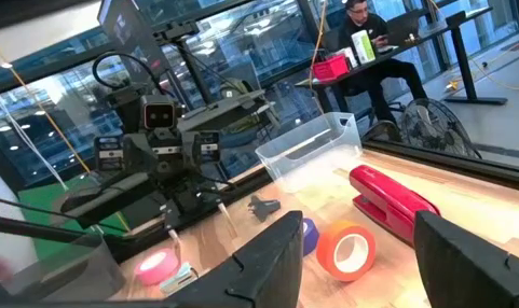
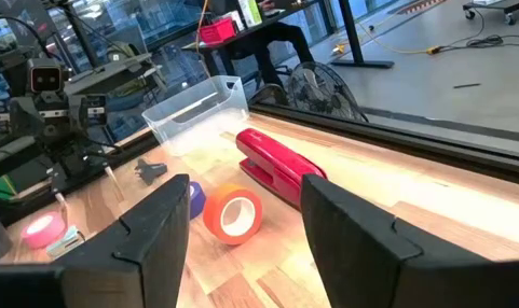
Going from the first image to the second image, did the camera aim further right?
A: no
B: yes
B

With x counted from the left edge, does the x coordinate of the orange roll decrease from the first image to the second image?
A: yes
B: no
A

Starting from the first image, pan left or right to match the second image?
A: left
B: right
B

